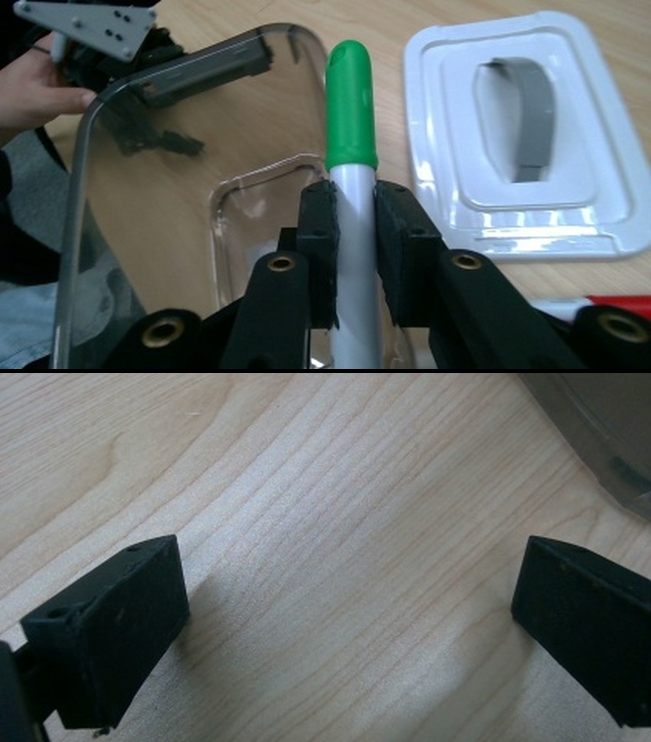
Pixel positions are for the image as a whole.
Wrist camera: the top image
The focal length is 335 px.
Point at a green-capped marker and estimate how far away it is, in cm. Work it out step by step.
Pixel: (351, 116)
Opposite edges: (326, 104), (372, 104)
Span in pixels = 372 - 326 = 46 px
Real span ≈ 1.7 cm
Distance = focal length × real span / span in pixels = 335 × 1.7 / 46 = 12.4 cm
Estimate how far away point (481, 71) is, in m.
0.312
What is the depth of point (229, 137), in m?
0.349
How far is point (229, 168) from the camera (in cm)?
33.3
